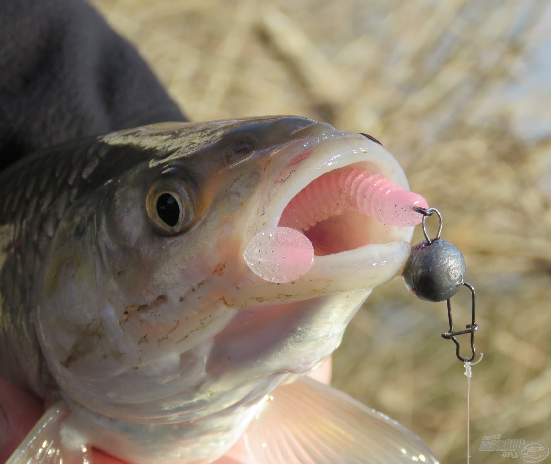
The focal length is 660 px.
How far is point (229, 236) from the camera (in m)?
0.106
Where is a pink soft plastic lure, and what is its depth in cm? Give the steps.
Pixel: (321, 205)
Edges: (245, 260), (395, 184)
Size in pixels = sqrt((395 - 245)**2 + (260 - 184)**2) = 168 px
Physical size ~ 2.6 cm
Depth = focal length * physical size / size in pixels = 660 * 2.6 / 168 = 10.2 cm
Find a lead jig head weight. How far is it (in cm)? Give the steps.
Pixel: (434, 266)
Edges: (431, 207), (436, 301)
Size in pixels = sqrt((436 - 431)**2 + (301 - 207)**2) = 94 px
Physical size ~ 1.6 cm
Depth = focal length * physical size / size in pixels = 660 * 1.6 / 94 = 11.2 cm
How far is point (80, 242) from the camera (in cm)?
13.0
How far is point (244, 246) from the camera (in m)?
0.104
